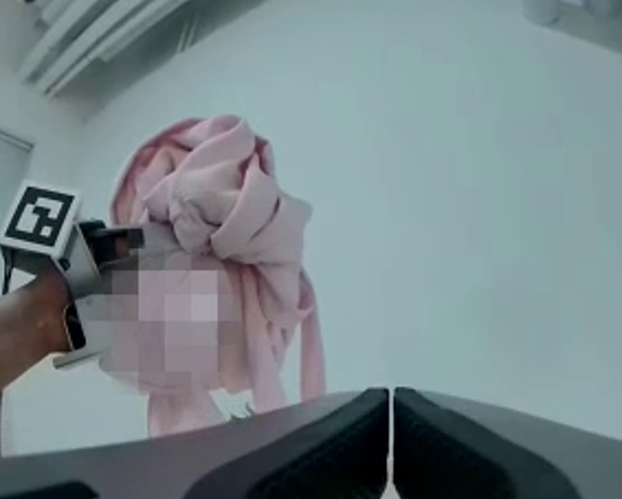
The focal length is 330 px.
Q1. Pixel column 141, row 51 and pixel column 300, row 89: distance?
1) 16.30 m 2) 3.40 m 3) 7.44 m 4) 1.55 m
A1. 4

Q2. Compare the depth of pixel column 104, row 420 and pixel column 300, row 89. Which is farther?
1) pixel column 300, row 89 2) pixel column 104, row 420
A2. 2

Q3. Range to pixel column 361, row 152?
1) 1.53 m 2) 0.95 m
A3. 2

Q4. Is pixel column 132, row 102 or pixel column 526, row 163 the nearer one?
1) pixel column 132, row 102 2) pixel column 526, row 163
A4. 2

